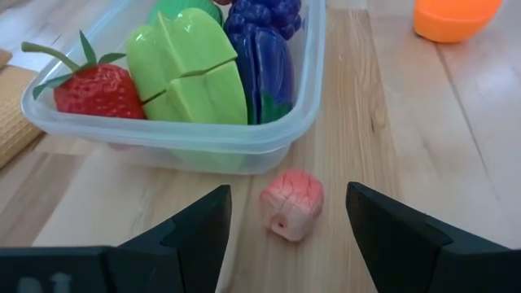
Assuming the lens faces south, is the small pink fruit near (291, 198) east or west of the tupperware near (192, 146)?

west

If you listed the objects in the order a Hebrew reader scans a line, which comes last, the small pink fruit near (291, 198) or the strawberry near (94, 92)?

the strawberry

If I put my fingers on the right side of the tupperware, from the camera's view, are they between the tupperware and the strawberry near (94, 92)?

no

